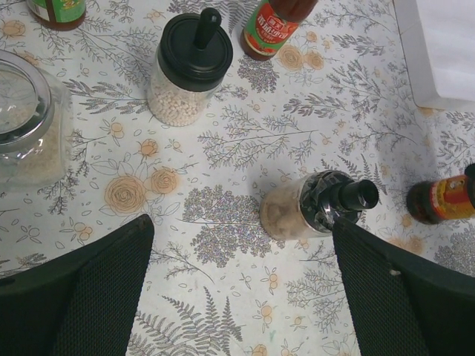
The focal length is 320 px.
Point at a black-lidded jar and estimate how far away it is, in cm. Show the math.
Location: (193, 58)
Edges: (156, 58), (224, 75)
Apparent size = √((224 − 156)² + (75 − 58)²) = 70 px
True size ≈ 5.8 cm
Depth = focal length × true size / apparent size = 320 × 5.8 / 70 = 26.5 cm
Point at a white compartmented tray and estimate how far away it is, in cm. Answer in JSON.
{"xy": [466, 78], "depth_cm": 60.7}
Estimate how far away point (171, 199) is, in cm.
34.0
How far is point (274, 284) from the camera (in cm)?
36.6
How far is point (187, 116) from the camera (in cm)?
33.5
